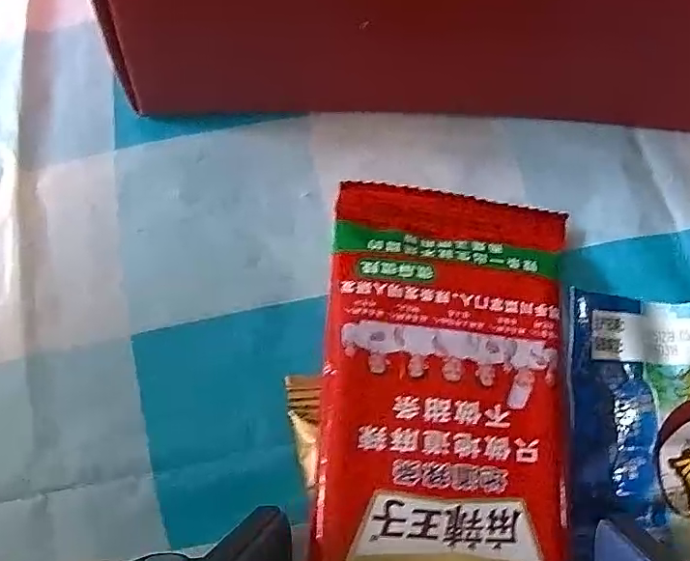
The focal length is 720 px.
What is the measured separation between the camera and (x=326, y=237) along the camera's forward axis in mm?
188

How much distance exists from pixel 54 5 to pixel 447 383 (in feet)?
0.589

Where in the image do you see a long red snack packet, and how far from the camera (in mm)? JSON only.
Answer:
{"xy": [445, 444], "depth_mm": 149}

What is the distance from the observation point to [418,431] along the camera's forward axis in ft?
0.494

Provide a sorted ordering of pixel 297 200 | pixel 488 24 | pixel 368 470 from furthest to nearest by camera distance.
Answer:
pixel 297 200
pixel 488 24
pixel 368 470

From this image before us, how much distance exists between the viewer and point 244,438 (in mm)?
167

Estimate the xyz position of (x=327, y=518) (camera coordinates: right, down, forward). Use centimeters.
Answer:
(-0.4, 4.8, 14.2)

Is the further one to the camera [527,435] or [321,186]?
[321,186]

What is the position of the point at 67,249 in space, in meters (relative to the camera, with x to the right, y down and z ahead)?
(-0.075, -0.010, 0.185)

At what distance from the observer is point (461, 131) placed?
202 millimetres

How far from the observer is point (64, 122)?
0.200 metres

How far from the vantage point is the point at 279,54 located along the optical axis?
17.9 centimetres

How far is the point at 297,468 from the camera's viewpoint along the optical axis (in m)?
0.165

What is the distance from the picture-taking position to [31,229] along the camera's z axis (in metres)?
0.187

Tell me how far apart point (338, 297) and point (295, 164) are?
4.9 cm

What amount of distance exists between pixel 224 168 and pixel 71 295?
53 mm

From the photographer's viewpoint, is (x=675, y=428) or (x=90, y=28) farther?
(x=90, y=28)

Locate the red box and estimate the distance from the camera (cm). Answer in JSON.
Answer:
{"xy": [547, 29], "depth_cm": 16.9}

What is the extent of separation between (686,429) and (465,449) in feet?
0.183
